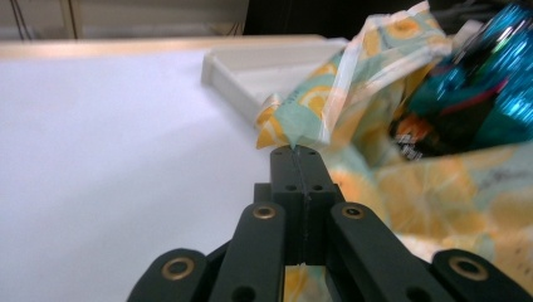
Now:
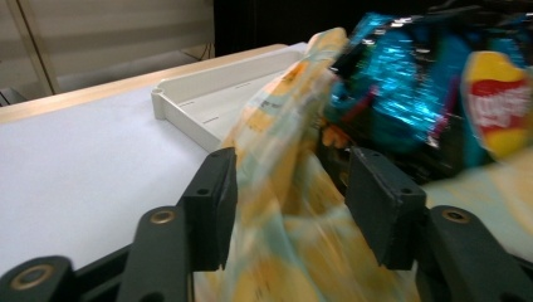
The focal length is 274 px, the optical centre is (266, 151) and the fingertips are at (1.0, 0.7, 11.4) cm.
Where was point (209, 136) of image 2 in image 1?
[256, 109]
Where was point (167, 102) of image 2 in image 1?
[220, 69]
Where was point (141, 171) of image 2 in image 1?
[188, 131]
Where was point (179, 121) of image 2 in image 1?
[227, 90]
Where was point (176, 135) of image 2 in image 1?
[222, 102]
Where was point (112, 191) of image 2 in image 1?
[160, 145]
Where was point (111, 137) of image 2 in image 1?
[158, 92]
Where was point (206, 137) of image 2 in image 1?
[253, 109]
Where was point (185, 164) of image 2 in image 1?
[229, 131]
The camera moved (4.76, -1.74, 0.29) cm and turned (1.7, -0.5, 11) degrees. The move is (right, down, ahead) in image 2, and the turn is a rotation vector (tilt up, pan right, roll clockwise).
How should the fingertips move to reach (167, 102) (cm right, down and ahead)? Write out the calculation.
In image 1: (220, 69)
Lens distortion: small
With the camera's turn undone = (220, 69) rotated by (-1.7, 0.5, -11) degrees = (209, 88)
Disparity in x = 209 - 167 = 42 px
Pixels from centre = 209 - 266 = -57 px
Depth = (focal length · move right - pixels from centre · move ahead) / disparity = (274 · 4.76 - (-57) · 0.29) / 42 = (1304.24 - (-16.53)) / 42 = 1320.77 / 42 = 31.4 cm
Right of the camera = (x - centre x) · depth / focal length = (167 - 266) · 31.4 / 274 = -11.3 cm
Down from the camera = (y - centre y) · depth / focal length = (102 - 151) · 31.4 / 274 = -5.6 cm
Offset = (right, down, depth) - fingertips = (-11.3, -5.6, 31.4) - (1.0, 0.7, 11.4) = (-12.3, -6.3, 20.0) cm
Would closing now pinch that exact spot? no
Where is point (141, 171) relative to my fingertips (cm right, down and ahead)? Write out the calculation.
In image 1: (188, 131)
Lens distortion: small
With the camera's turn undone = (188, 131) rotated by (-1.7, 0.5, -11) degrees = (189, 154)
Disparity in x = 189 - 141 = 48 px
Pixels from centre = 189 - 266 = -77 px
Depth = (focal length · move right - pixels from centre · move ahead) / disparity = (274 · 4.76 - (-77) · 0.29) / 48 = (1304.24 - (-22.33)) / 48 = 1326.57 / 48 = 27.6 cm
Right of the camera ≈ -12.7 cm
Down from the camera ≈ 2.1 cm
Offset = (right, down, depth) - fingertips = (-12.7, 2.1, 27.6) - (1.0, 0.7, 11.4) = (-13.7, 1.4, 16.2) cm
Would closing now pinch that exact spot? no
